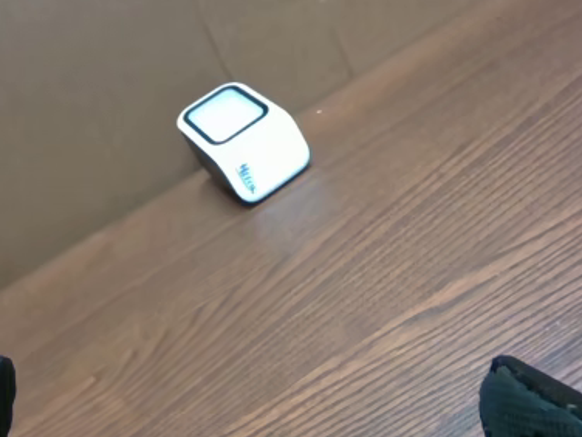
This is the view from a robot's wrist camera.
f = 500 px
does the camera sit more than 30 centimeters from the scanner seen at [242, 143]
True or false?
=> true
Does point [421, 186] lie farther from the camera than point [89, 87]? True or false?
=> false
quick q: point [104, 16] under 100 centimeters from the cam? True or false?
=> true
